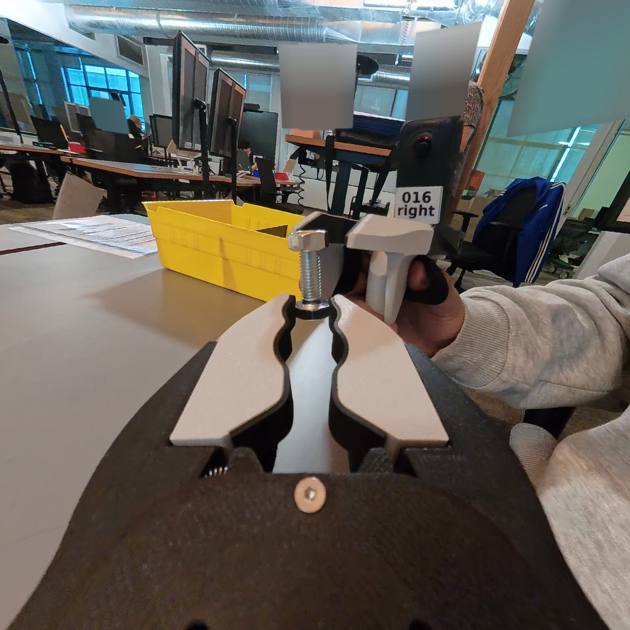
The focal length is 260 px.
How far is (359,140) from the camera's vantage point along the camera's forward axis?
1490 millimetres

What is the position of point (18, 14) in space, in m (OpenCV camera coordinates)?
(-4.763, -4.821, 4.242)

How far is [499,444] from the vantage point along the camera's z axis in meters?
0.062

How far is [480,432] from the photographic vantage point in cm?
6.5

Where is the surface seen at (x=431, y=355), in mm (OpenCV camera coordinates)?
(110, 38, 248)

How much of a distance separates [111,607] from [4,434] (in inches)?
8.88

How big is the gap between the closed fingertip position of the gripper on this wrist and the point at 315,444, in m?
0.123

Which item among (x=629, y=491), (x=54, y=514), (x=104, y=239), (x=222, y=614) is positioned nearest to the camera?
(x=222, y=614)

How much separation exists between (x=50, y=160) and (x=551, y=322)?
16.672 ft

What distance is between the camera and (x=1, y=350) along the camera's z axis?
0.238m

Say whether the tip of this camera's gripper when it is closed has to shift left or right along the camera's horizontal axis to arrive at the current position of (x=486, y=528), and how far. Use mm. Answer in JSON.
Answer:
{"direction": "right", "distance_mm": 31}

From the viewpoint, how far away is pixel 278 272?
0.356 metres

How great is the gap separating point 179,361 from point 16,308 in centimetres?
20.9

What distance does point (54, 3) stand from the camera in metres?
4.636

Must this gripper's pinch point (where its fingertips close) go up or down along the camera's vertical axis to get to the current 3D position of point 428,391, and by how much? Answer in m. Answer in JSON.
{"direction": "down", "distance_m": 0.031}

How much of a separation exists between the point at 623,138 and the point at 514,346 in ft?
17.945

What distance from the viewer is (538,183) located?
6.087 feet

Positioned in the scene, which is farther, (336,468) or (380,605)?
(336,468)

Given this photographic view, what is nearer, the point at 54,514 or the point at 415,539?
the point at 415,539

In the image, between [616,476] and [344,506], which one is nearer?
[344,506]

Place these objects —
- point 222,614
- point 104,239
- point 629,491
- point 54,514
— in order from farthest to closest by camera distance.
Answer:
point 104,239, point 629,491, point 54,514, point 222,614

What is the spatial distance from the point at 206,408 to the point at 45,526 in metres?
0.155

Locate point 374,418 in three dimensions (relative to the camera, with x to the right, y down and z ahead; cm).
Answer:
(1.5, 2.7, 6.8)

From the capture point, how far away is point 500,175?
4.995 m

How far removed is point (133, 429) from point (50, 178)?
5955 millimetres

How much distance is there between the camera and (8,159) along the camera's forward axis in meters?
3.136

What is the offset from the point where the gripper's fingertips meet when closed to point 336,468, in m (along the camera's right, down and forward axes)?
(0.017, 0.119, 0.044)
